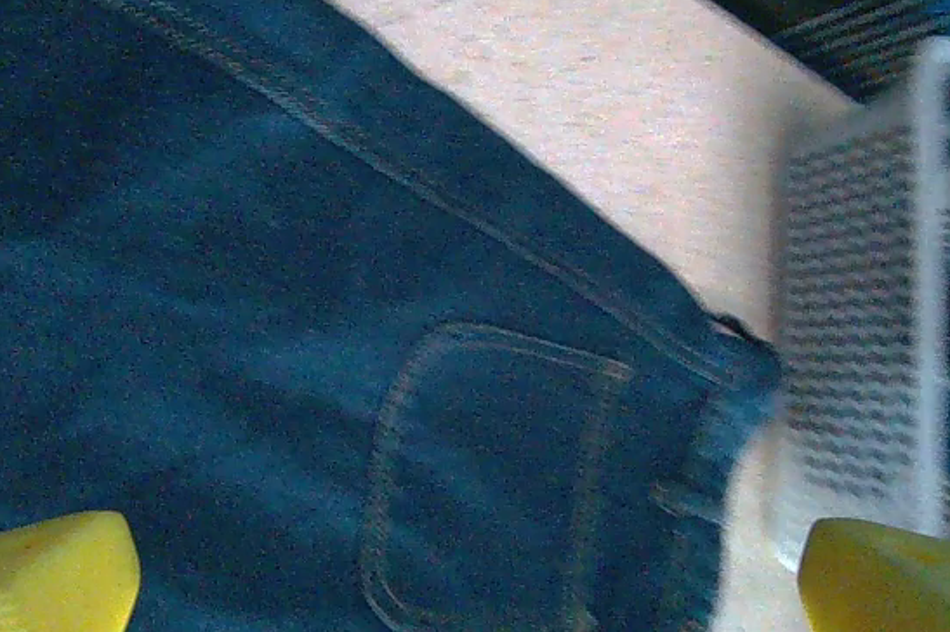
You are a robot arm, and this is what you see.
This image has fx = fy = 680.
How far to go forward till I'm level with the white basket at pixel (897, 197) (centimeters)? Return JSON. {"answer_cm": 28.7}
Does the white basket appear on the left or right relative to the tool tip? Return JSON. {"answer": "right"}
